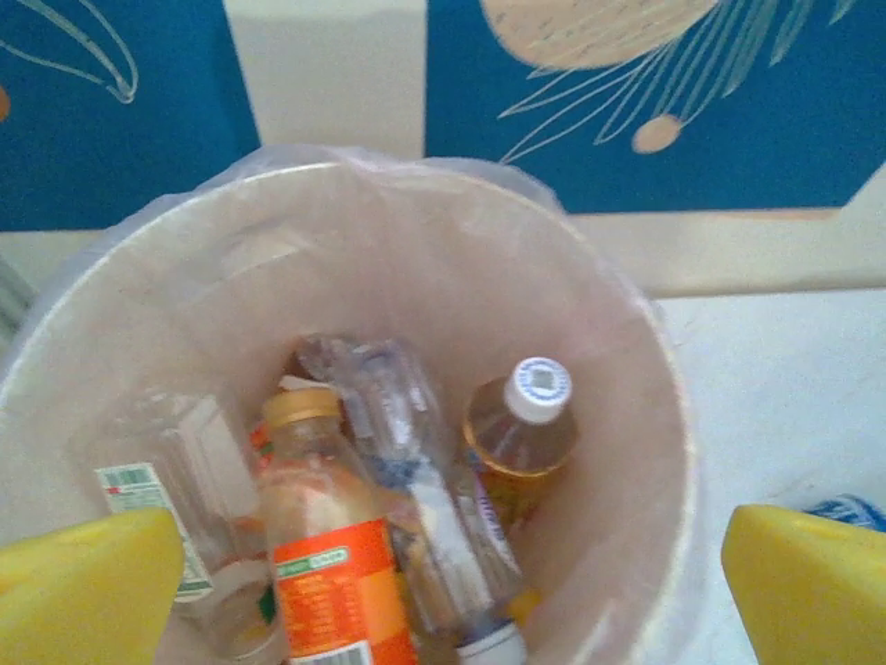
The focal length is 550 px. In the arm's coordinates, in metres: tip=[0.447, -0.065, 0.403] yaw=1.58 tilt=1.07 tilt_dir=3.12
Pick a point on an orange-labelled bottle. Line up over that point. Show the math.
Orange-labelled bottle: at (326, 556)
Where the gripper would land: (433, 649)
Offset right in the picture ≈ -0.049 m
Offset up in the picture ≈ 0.033 m
Picture right, in the arm's axes = (cos(yaw), sin(yaw)) = (cos(1.58), sin(1.58)) = (-0.009, 1.000)
Picture up, in the arm's axes = (-sin(yaw), cos(yaw)) = (-1.000, -0.009)
Move = offset right · picture right + offset up · picture up = -0.049 · (-0.009, 1.000) + 0.033 · (-1.000, -0.009) = (-0.033, -0.049) m
Goal = tip + move = (0.447, -0.065) + (-0.033, -0.049) = (0.414, -0.114) m
Length of the move = √((-0.033)² + (-0.049)²) = 0.059 m
Already lined up (within 0.02 m)? 0.059 ≥ 0.02, so no
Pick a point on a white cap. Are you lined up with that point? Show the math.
White cap: at (540, 389)
Where the gripper would land: (433, 649)
Offset right in the picture ≈ 0.053 m
Offset up in the picture ≈ 0.109 m
Picture right, in the arm's axes = (cos(yaw), sin(yaw)) = (cos(1.58), sin(1.58)) = (-0.009, 1.000)
Picture up, in the arm's axes = (-sin(yaw), cos(yaw)) = (-1.000, -0.009)
Move = offset right · picture right + offset up · picture up = 0.053 · (-0.009, 1.000) + 0.109 · (-1.000, -0.009) = (-0.109, 0.052) m
Goal = tip + move = (0.447, -0.065) + (-0.109, 0.052) = (0.338, -0.013) m
Length of the move = √((-0.109)² + 0.052²) = 0.121 m
Lined up (within 0.02 m)? 0.121 ≥ 0.02, so no
